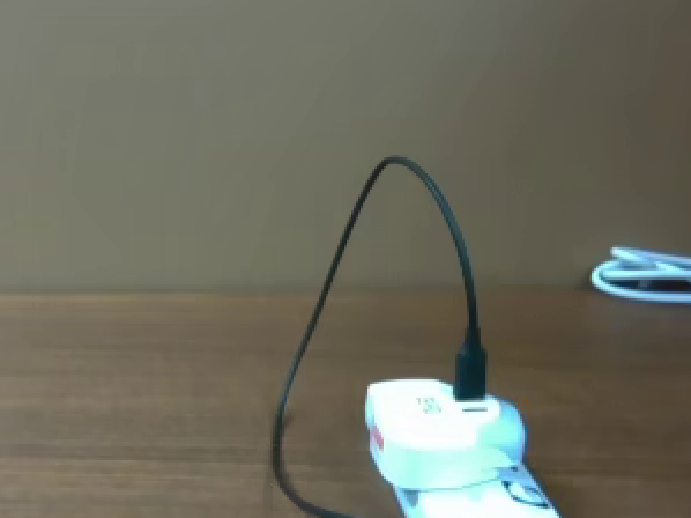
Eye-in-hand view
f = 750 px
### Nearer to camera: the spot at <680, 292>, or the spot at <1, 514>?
spot at <1, 514>

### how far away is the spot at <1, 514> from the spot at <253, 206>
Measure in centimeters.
32.6

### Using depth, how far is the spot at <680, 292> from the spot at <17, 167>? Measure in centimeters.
53.8

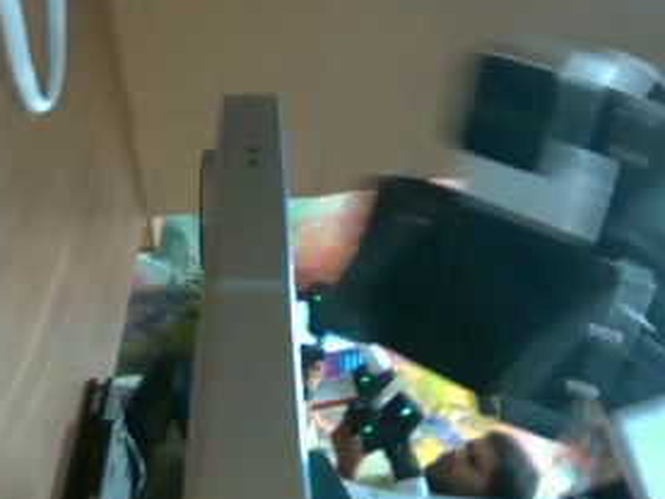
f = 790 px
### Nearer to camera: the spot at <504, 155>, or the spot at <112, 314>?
spot at <504, 155>

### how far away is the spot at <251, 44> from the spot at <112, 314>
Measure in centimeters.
35.9

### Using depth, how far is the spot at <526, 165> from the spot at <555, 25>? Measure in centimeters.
68.6

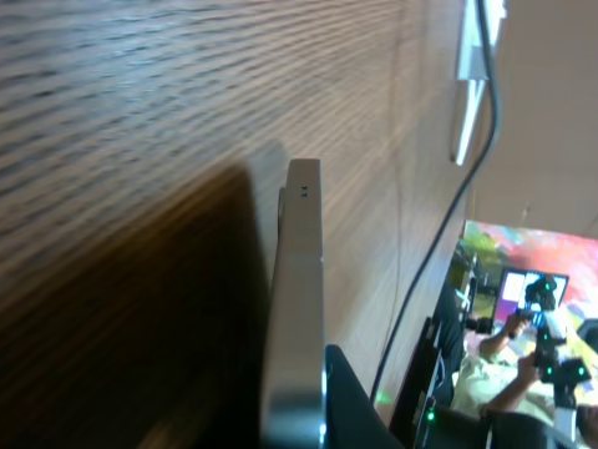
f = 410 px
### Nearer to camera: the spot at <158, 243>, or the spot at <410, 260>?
spot at <158, 243>

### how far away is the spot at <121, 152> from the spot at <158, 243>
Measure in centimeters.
1.9

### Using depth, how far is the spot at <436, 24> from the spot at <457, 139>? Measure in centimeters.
19.2

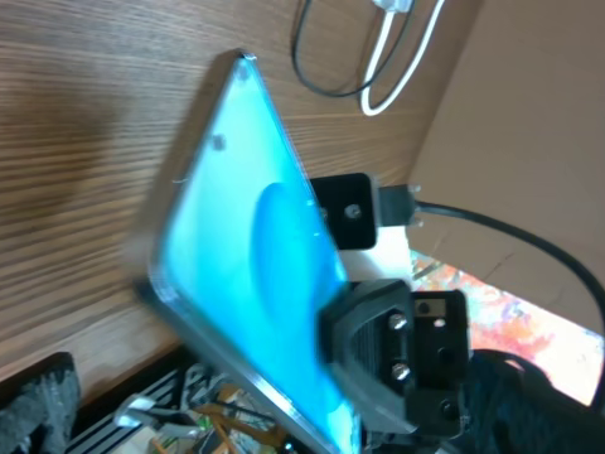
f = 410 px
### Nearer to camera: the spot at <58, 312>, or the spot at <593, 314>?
spot at <58, 312>

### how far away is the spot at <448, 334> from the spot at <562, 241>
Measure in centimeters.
67.4

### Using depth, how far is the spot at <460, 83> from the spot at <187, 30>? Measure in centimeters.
65.2

